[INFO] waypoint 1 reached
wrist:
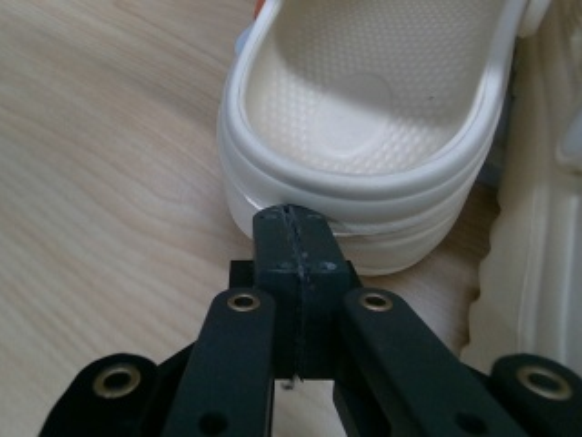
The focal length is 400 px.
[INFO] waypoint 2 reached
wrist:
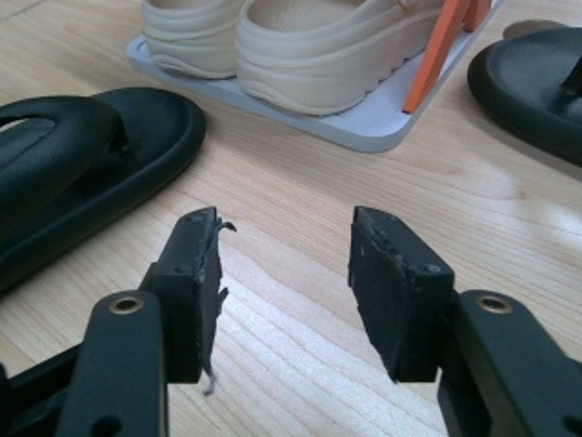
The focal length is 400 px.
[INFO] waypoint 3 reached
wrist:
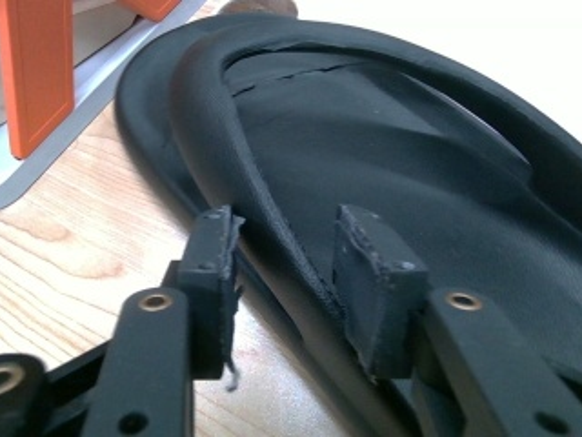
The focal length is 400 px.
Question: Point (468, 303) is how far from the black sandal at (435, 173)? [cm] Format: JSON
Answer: {"result_cm": 10.9}

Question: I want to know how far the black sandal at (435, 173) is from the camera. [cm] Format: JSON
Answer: {"result_cm": 17.3}

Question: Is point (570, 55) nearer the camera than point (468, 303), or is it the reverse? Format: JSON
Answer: {"result": "point (468, 303)"}

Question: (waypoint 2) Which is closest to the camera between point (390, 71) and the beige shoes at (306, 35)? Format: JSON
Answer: {"result": "beige shoes at (306, 35)"}

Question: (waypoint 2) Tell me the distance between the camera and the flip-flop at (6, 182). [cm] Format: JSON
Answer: {"result_cm": 16.1}

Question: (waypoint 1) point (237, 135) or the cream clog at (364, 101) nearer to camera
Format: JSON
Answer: {"result": "point (237, 135)"}

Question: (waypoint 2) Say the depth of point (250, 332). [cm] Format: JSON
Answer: {"result_cm": 17.8}

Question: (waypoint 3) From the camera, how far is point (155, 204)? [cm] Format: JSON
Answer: {"result_cm": 17.3}

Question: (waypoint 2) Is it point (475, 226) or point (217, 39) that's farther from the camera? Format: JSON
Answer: {"result": "point (217, 39)"}

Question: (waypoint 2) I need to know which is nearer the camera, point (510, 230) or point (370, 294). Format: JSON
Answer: {"result": "point (370, 294)"}

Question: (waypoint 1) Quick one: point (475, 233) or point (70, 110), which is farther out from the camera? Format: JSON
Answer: {"result": "point (70, 110)"}

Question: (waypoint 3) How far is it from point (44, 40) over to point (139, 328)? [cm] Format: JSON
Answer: {"result_cm": 16.1}

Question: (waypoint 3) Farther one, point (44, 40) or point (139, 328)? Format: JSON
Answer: {"result": "point (44, 40)"}

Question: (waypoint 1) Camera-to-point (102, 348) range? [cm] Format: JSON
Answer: {"result_cm": 14.2}

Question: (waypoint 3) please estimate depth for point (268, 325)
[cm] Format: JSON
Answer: {"result_cm": 14.4}

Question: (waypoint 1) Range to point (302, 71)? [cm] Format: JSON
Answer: {"result_cm": 14.7}

